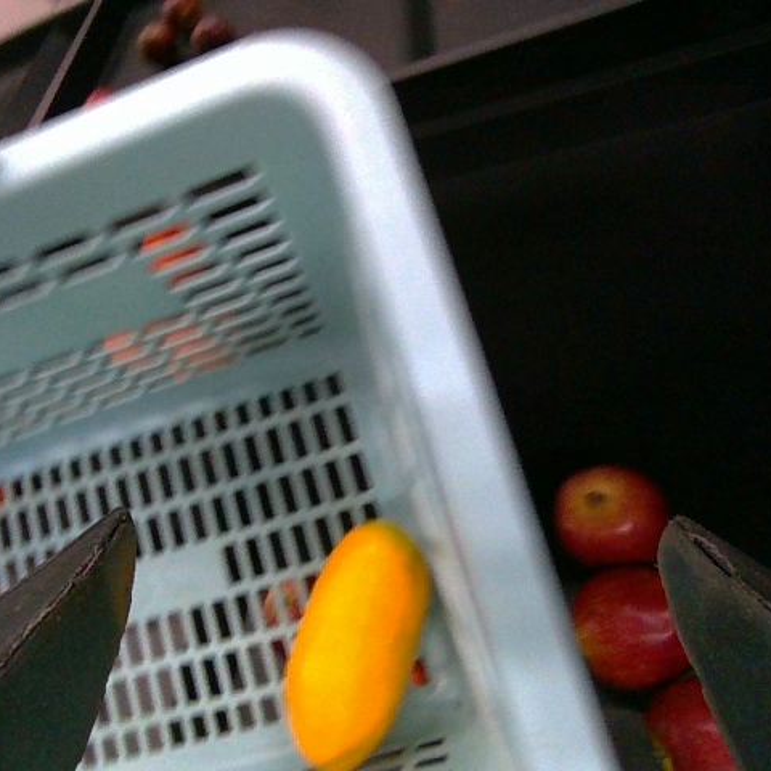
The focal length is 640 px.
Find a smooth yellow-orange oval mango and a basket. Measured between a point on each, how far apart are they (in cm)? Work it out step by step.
Smooth yellow-orange oval mango: at (349, 667), depth ≈ 28.4 cm
Basket: at (180, 309), depth ≈ 28.1 cm
Offset in the image plane ≈ 17.6 cm
Depth offset = 28.4 − 28.1 = 0.3 cm
Straight-line distance = √(offset in the image plane² + depth offset²) = √(17.6² + 0.3²) = 17.6 cm
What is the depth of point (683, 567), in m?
0.09
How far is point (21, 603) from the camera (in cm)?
7.5
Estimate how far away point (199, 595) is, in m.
0.36
